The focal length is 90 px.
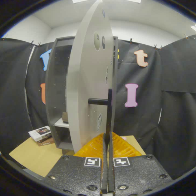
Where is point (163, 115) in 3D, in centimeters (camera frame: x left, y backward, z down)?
(-85.8, -90.1, 27.7)

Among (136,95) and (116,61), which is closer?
(116,61)

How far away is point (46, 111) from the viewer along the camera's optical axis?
0.464 meters

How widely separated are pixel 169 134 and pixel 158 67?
1.023m

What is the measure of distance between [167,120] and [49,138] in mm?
1379

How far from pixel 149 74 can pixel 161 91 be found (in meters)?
0.299

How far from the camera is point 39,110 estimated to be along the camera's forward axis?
0.940m

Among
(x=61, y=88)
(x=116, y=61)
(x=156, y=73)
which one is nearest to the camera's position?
(x=116, y=61)

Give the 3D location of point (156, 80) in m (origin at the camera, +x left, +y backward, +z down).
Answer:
(-0.752, -0.942, -0.261)

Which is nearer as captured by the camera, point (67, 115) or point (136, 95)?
point (67, 115)

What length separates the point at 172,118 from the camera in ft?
2.401

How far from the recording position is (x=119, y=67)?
3.251 ft

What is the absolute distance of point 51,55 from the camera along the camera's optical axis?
42.4 centimetres

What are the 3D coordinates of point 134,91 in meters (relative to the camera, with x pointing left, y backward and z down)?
(-0.434, -0.987, -0.090)

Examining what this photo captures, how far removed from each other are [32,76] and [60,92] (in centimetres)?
72.2

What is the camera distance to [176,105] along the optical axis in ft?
2.253

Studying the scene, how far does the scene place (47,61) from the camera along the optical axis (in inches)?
37.06

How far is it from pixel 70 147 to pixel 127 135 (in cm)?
84.9

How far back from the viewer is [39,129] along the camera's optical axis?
712mm

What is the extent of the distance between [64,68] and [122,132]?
112.4cm

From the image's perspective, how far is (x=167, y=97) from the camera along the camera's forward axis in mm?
839

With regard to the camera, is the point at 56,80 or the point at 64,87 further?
the point at 64,87

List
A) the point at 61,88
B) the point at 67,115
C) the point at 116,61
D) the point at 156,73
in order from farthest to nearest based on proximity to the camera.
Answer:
the point at 156,73 > the point at 61,88 > the point at 67,115 > the point at 116,61
